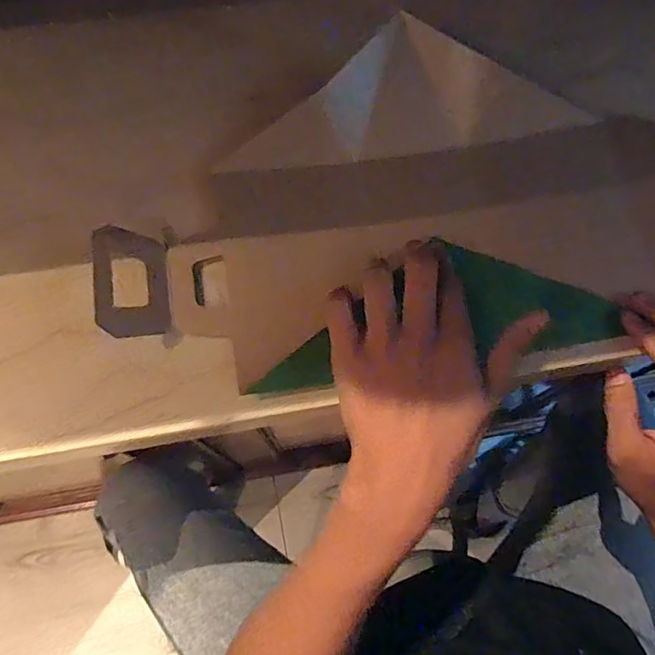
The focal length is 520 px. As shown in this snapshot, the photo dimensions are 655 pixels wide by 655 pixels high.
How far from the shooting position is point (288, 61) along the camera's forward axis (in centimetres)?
42.8

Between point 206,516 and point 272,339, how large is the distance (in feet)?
1.14

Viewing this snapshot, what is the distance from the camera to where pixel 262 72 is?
42.6cm

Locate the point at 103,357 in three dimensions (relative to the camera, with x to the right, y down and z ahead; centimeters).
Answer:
(-14.3, 2.0, 33.7)

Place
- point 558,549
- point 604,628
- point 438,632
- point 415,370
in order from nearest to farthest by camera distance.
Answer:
point 415,370 < point 438,632 < point 604,628 < point 558,549

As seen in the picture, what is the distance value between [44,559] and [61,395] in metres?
0.84

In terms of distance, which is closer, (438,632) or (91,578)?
(438,632)

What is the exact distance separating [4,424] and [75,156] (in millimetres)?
198

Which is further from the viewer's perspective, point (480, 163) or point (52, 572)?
point (52, 572)

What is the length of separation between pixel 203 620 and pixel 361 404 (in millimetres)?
350

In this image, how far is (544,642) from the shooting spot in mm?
421

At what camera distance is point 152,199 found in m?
0.37

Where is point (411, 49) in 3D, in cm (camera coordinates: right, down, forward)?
(6.0, -19.6, 36.9)

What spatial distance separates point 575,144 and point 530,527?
0.43 meters

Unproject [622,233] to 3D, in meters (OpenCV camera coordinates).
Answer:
(0.210, -0.067, 0.363)

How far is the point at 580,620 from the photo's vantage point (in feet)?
1.53

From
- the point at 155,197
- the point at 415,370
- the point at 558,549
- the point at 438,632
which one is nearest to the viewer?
the point at 415,370

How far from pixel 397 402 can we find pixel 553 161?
0.22 meters

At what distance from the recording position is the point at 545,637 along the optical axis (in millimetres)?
426

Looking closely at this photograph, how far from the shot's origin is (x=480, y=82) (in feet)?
1.24

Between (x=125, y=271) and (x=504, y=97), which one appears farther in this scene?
(x=504, y=97)

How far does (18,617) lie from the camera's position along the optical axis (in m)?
0.98

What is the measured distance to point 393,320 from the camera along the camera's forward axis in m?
0.30
